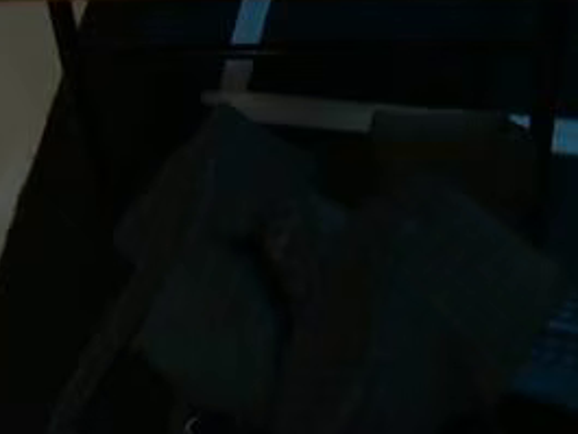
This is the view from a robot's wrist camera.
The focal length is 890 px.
Need depth of the point at [430, 308] from the camera. Use millimetres. Answer in a sentence.
The camera is separated from the point at [430, 308] by 81 mm.
Find the distance between the point at [363, 428] and the point at [299, 288]. Use millimetres. Answer in a sentence.
In the real scene, the point at [363, 428] and the point at [299, 288] are separated by 18 mm, point to point.
Does the gap between the lens and the point at [304, 350] exceed 35 mm? True or false?
true
Less than 40 mm from the camera: is that where the point at [363, 428] is? True or false?
false
